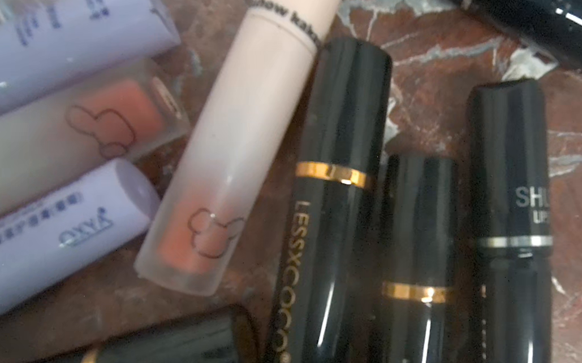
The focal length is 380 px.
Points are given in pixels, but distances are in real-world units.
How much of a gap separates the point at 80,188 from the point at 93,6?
1.51 inches

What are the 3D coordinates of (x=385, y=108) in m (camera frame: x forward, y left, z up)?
(0.094, -0.024, 0.017)

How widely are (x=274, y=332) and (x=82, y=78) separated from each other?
70 millimetres

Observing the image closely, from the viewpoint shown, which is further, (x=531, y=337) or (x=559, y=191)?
(x=559, y=191)

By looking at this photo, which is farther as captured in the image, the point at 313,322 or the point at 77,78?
the point at 77,78

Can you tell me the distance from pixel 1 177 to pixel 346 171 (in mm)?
74

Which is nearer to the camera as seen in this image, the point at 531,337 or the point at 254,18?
the point at 531,337

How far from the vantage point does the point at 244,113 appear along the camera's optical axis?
9.6 cm

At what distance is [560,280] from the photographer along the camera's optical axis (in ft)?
0.301

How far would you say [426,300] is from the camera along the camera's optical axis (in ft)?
0.261

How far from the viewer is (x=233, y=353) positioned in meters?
0.085

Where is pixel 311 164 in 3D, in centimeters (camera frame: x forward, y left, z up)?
(8.9, -0.5, 0.3)

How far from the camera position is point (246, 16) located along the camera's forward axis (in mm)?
99

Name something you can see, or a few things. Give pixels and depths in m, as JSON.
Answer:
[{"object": "black gold-banded lipstick", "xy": [410, 298], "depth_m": 0.080}]

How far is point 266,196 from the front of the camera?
4.26 inches

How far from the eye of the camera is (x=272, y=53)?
95 mm

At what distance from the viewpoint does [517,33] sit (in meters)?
0.096

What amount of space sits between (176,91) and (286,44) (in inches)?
1.41
